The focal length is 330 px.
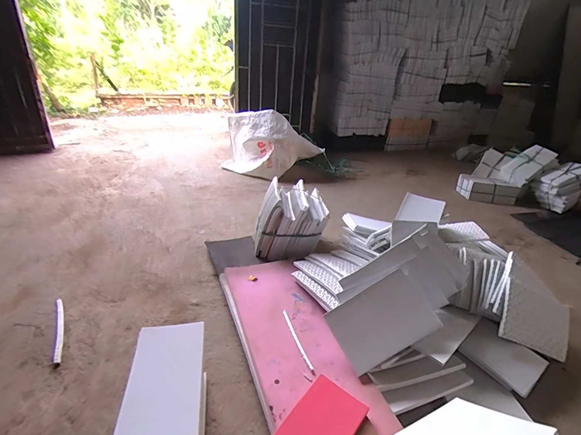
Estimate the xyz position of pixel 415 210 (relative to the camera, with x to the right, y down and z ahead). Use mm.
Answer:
(457, -26, 1193)

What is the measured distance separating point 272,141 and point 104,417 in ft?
5.49

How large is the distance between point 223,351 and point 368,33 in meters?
2.49

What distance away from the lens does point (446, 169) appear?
249.6 cm

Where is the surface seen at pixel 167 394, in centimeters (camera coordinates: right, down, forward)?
(-22.8, 32.9, 60.5)

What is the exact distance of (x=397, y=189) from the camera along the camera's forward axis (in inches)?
86.02

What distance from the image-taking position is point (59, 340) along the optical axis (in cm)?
92.9

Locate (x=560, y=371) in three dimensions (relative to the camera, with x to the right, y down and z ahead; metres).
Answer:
(0.773, 0.443, 0.937)

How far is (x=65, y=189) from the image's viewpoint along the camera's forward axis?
5.780ft

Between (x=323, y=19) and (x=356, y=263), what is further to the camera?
(x=323, y=19)

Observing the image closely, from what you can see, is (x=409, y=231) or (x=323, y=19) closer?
(x=409, y=231)

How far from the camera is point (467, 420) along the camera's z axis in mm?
475

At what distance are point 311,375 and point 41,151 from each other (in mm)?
2466

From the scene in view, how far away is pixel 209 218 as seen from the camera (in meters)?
1.62

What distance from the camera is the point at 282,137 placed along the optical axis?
2096mm

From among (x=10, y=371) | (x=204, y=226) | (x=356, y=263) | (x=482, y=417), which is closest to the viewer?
(x=482, y=417)

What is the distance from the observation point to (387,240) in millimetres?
1166

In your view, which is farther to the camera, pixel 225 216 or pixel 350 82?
pixel 350 82

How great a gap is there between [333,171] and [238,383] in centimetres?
174.2

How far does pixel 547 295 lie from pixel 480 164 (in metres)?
1.56

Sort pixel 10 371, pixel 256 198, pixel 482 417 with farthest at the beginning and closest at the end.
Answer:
pixel 256 198, pixel 10 371, pixel 482 417

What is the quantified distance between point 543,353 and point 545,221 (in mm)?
1094

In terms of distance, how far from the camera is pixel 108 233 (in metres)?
1.42
